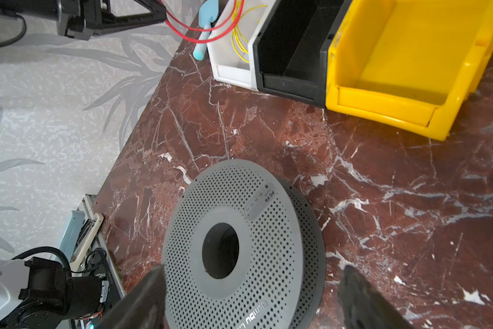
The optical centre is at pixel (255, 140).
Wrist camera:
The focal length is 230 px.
To reach the matt perforated spool, what x, y, z offset in centimetres should be added to the fingertip position? Axes are the camera's: x forward, y right, z down.
(11.7, 3.3, 4.7)
